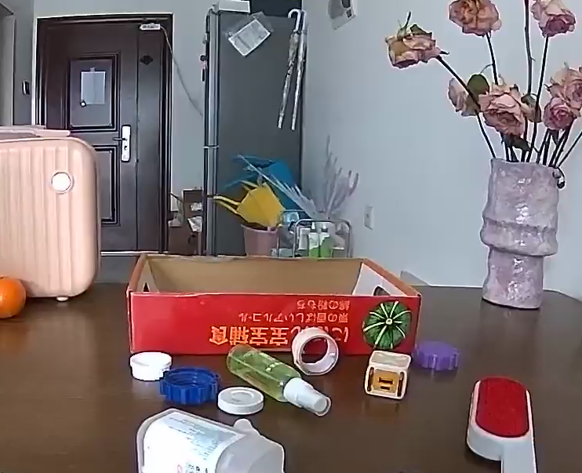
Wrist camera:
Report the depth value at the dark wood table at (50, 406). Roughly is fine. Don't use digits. forty-seven centimetres
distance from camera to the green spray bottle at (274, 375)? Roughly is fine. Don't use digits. fifty-two centimetres
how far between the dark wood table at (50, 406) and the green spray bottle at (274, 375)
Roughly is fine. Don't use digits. twenty centimetres
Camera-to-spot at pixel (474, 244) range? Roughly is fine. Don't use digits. one hundred fifty-two centimetres
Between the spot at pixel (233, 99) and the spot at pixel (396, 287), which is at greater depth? the spot at pixel (233, 99)
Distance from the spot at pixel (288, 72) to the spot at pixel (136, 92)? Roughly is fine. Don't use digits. two hundred centimetres
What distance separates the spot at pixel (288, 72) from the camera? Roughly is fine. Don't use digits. three hundred forty centimetres
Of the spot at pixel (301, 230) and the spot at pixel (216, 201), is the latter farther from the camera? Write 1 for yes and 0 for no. 1
